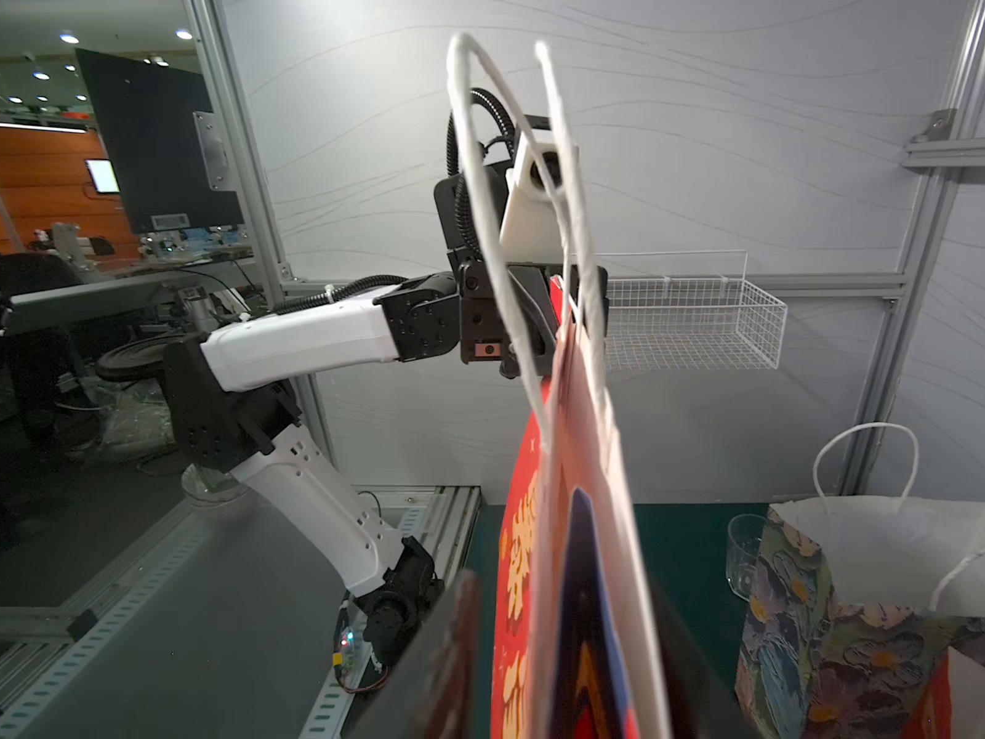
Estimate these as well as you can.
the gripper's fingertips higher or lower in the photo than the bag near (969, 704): Higher
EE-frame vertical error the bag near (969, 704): Down: 20.5cm
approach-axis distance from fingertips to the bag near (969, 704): 8.0cm
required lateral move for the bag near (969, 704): Right
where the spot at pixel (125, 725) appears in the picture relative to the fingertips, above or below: Below
